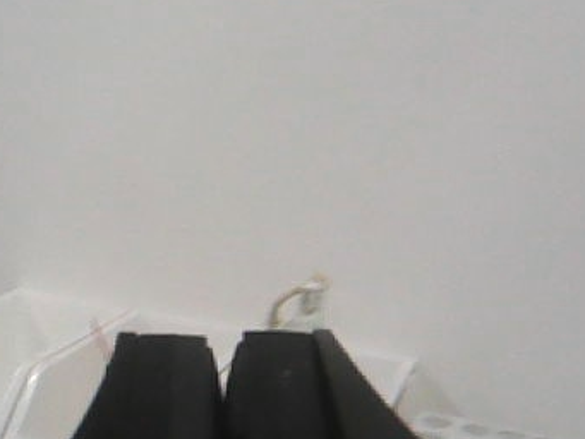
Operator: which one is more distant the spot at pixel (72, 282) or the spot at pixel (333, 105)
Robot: The spot at pixel (72, 282)
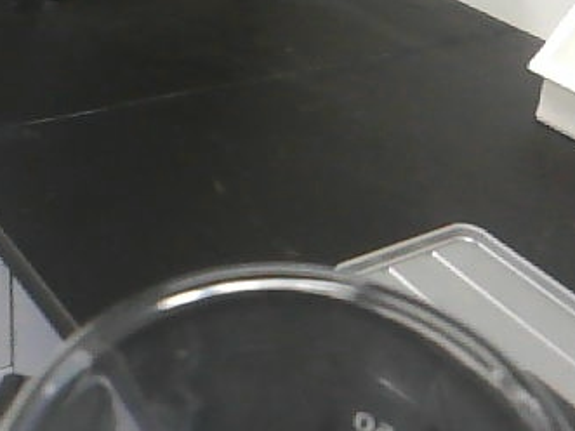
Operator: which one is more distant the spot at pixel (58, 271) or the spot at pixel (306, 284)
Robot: The spot at pixel (58, 271)
